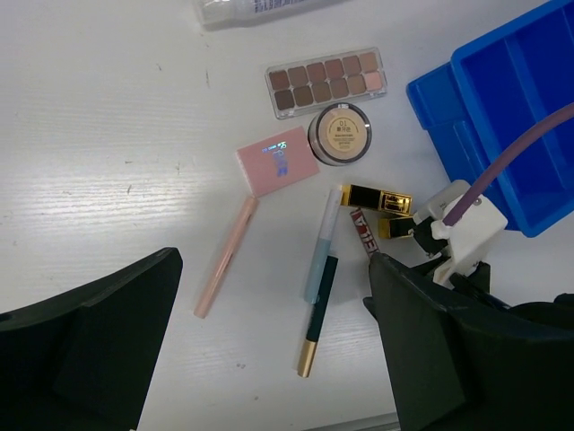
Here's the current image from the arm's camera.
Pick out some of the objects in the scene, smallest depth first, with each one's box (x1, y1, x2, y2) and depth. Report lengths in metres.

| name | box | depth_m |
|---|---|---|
| pink pencil | [194, 197, 258, 319] | 0.353 |
| round powder compact | [309, 103, 372, 166] | 0.359 |
| pink card | [237, 128, 319, 198] | 0.363 |
| eyeshadow palette | [265, 48, 387, 119] | 0.368 |
| black gold lipstick | [342, 185, 412, 216] | 0.369 |
| dark green gold pen | [298, 256, 338, 378] | 0.375 |
| light blue pen | [305, 188, 343, 304] | 0.377 |
| blue plastic tray | [407, 0, 574, 237] | 0.393 |

